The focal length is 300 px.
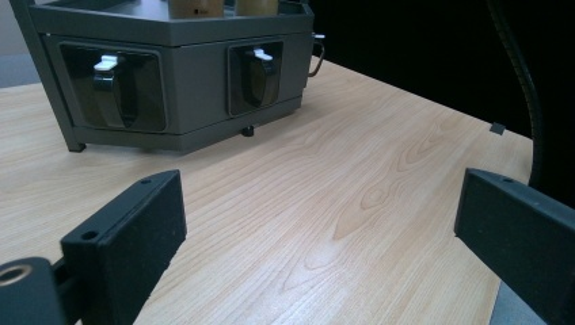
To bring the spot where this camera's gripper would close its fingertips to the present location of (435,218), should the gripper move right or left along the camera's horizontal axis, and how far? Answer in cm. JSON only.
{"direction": "right", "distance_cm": 17.4}

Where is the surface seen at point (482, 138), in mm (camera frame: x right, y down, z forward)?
(389, -48, 585)

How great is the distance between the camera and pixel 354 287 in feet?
0.880

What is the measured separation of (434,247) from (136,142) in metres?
0.381

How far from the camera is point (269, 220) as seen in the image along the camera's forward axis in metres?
0.322

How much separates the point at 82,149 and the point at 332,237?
13.01 inches

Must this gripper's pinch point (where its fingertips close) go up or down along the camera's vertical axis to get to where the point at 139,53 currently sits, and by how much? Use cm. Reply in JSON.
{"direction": "up", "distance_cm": 12.5}

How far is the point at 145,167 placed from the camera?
364mm

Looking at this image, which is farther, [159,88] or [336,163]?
[336,163]

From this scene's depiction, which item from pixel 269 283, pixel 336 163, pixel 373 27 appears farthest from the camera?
pixel 373 27

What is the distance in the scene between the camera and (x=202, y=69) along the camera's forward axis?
35.3cm

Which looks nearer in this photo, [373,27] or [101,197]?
[101,197]

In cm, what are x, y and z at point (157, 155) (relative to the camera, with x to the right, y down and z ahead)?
(-17.2, -1.0, 38.8)

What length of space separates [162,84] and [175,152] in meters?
0.101

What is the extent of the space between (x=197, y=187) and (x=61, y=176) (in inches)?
5.89

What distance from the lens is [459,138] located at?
56.9 centimetres

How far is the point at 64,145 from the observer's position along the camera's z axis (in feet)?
1.234

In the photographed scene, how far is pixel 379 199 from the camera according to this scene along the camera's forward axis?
379mm

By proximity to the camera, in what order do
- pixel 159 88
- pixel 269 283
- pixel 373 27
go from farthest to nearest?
pixel 373 27 → pixel 159 88 → pixel 269 283

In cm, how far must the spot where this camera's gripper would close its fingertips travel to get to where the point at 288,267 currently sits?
18.6

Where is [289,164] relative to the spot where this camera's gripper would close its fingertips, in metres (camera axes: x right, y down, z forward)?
(-0.007, -0.005, 0.301)

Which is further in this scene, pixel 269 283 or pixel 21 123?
pixel 21 123

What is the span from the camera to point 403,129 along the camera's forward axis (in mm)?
566

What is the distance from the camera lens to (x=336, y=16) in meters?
1.095

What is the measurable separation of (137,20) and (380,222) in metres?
0.340

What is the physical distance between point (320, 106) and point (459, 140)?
0.275 m

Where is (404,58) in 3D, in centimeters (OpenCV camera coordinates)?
(38.5, -34.3, 96.6)
